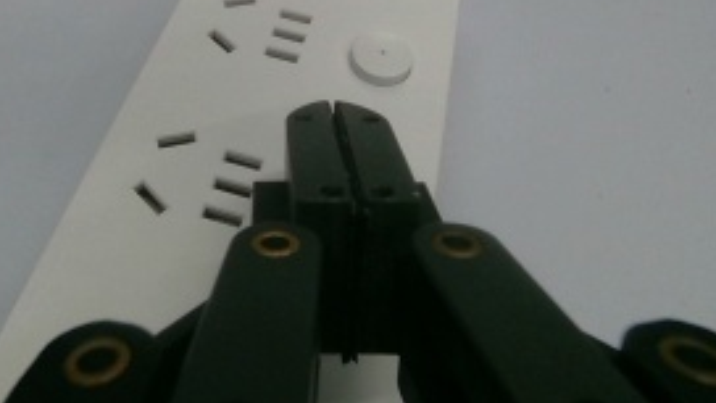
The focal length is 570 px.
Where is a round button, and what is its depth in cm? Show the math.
Location: (380, 48)
Opposite edges: (351, 59), (411, 59)
Span in the image = 411 − 351 = 60 px
Physical span ≈ 1.4 cm
Depth = focal length × physical span / span in the image = 570 × 1.4 / 60 = 13.3 cm
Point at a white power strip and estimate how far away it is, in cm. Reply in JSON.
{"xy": [314, 19], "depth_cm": 13.9}
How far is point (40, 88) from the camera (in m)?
0.160
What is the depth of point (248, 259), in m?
0.068
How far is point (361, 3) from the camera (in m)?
0.143
